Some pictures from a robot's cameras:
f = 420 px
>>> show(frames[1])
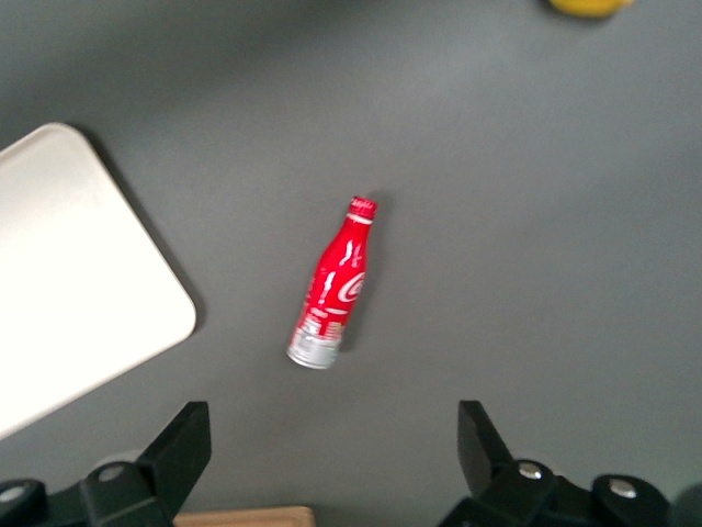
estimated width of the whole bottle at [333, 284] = 51 mm
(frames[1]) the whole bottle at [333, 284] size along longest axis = 185 mm
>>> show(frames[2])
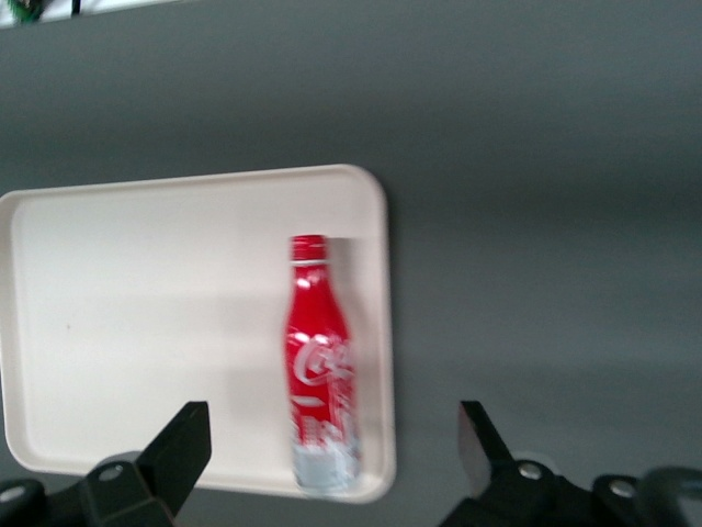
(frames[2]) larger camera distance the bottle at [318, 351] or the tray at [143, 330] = the tray
